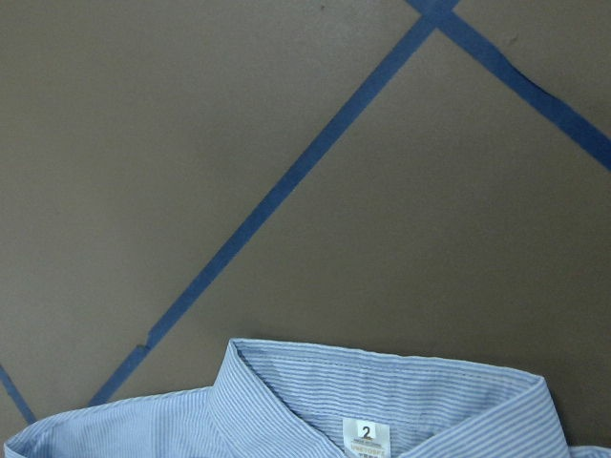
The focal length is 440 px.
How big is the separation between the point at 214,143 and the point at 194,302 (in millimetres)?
99

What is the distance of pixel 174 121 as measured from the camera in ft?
0.92

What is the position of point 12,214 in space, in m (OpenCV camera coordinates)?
(-0.224, -0.010, 0.336)

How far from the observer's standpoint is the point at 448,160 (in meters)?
0.22

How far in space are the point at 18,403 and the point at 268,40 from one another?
324mm

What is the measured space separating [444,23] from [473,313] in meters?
0.14

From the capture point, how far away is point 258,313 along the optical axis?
25.8 centimetres

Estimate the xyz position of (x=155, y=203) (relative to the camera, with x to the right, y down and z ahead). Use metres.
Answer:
(-0.098, -0.015, 0.284)

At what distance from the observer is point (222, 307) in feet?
0.87

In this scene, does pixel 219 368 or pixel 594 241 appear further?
pixel 219 368

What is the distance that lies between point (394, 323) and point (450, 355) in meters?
0.03

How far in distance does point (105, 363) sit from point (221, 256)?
12.0 centimetres

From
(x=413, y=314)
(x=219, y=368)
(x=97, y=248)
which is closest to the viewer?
(x=413, y=314)

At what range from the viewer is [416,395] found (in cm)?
22.3

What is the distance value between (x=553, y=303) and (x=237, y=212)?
6.75 inches

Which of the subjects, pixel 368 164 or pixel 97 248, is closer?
pixel 368 164

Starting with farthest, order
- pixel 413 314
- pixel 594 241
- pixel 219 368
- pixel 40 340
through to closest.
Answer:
1. pixel 40 340
2. pixel 219 368
3. pixel 413 314
4. pixel 594 241

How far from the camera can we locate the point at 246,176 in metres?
0.26

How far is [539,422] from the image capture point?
19.2 cm

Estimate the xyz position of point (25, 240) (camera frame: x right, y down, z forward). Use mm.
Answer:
(-211, 10, 331)

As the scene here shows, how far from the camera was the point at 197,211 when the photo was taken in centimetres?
27.3

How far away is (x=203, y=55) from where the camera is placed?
0.890 feet

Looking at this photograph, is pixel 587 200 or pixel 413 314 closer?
pixel 587 200
